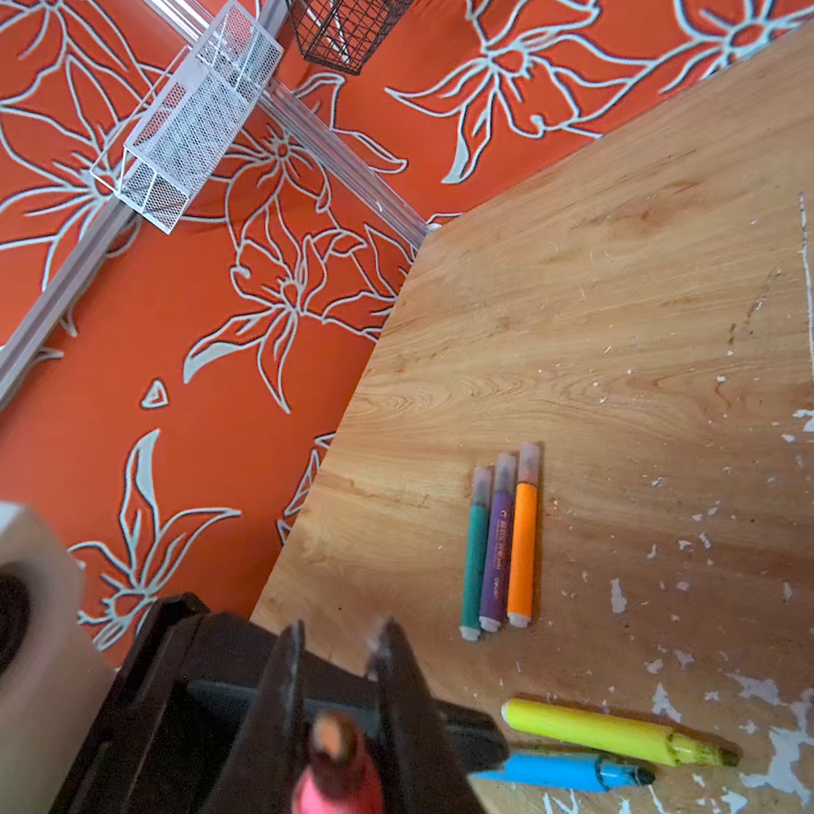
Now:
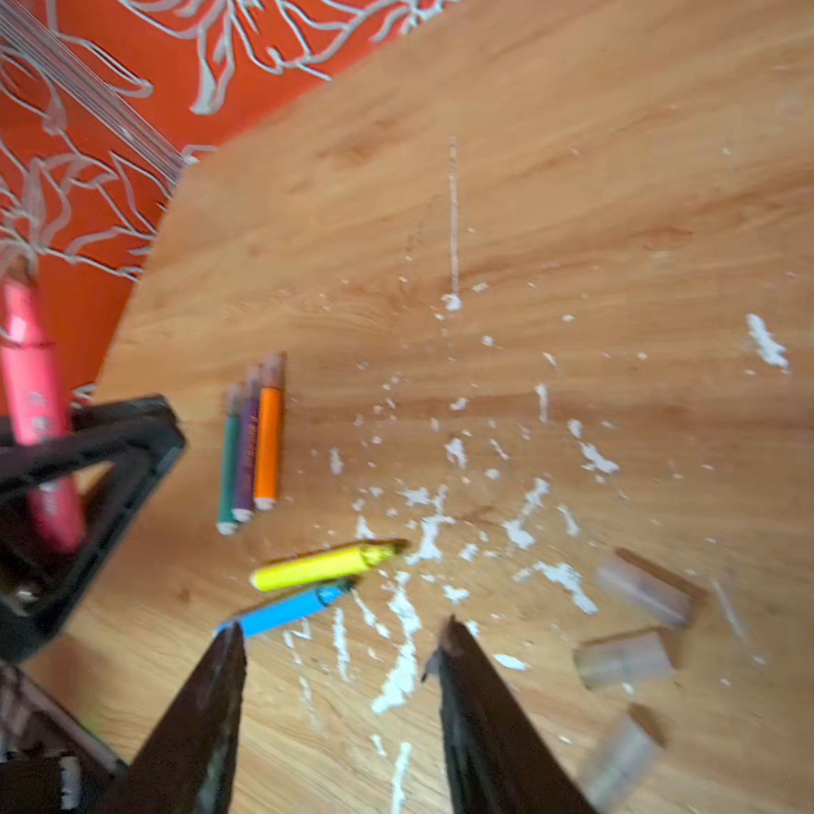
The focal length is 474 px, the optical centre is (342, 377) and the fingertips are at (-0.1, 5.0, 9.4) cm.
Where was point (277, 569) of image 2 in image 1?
[534, 710]
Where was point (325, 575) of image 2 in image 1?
[604, 746]
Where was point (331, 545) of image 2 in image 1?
[612, 707]
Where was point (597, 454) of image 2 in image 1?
out of view
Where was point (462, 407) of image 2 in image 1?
out of view
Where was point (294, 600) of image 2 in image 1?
[563, 764]
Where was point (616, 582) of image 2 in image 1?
out of view
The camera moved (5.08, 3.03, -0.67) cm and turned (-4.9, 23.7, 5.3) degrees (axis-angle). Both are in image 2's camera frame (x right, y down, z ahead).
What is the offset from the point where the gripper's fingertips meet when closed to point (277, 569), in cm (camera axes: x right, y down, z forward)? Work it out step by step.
Match in image 1: (534, 710)
Lens distortion: small
Without the rotation = (534, 710) rotated by (4.9, -23.7, -5.3) degrees = (348, 621)
Disparity in x = 348 - 277 = 71 px
Pixels from centre = 348 - 342 = 6 px
Depth = (focal length * move right - pixels from centre * move ahead) / disparity = (474 * 5.08 - 6 * (-0.67)) / 71 = (2407.92 - (-4.02)) / 71 = 2411.94 / 71 = 34.0 cm
Right of the camera ≈ -4.7 cm
Down from the camera ≈ 12.9 cm
From the fingertips = (right, down, depth) - fingertips = (-4.7, 12.9, 34.0) - (-0.1, 5.0, 9.4) = (-4.6, 7.9, 24.6) cm
Would closing now pinch that exact spot? no
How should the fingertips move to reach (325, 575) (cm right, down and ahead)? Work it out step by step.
Match in image 1: (604, 746)
Lens distortion: small
Without the rotation = (604, 746) rotated by (4.9, -23.7, -5.3) degrees = (403, 631)
Disparity in x = 403 - 325 = 78 px
Pixels from centre = 403 - 342 = 61 px
Depth = (focal length * move right - pixels from centre * move ahead) / disparity = (474 * 5.08 - 61 * (-0.67)) / 78 = (2407.92 - (-40.87)) / 78 = 2448.79 / 78 = 31.4 cm
Right of the camera ≈ -1.1 cm
Down from the camera ≈ 12.3 cm
From the fingertips = (right, down, depth) - fingertips = (-1.1, 12.3, 31.4) - (-0.1, 5.0, 9.4) = (-1.0, 7.3, 22.0) cm
Would closing now pinch that exact spot? no
